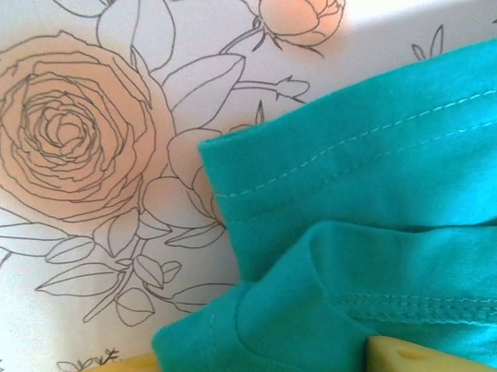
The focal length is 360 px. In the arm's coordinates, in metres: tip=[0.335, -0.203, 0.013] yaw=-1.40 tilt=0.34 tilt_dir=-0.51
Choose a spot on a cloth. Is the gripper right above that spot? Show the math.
Cloth: pixel (391, 210)
Spot straight below the gripper: (277, 353)
Error right in the image: about 0.026 m
Error up in the image: about 0.038 m
Image right, in the arm's axes = (cos(yaw), sin(yaw)) = (cos(-1.40), sin(-1.40)) = (0.170, -0.985)
Image up, in the arm's axes = (-sin(yaw), cos(yaw)) = (0.985, 0.170)
Move = error right * image right + error up * image up = 0.026 * (0.170, -0.985) + 0.038 * (0.985, 0.170) = (0.042, -0.019) m
Target = tip + move = (0.335, -0.203) + (0.042, -0.019) = (0.377, -0.222) m
Distance to move = sqrt(0.042^2 + (-0.019)^2) = 0.046 m
Lined up (within 0.02 m)? 0.046 >= 0.02, so no
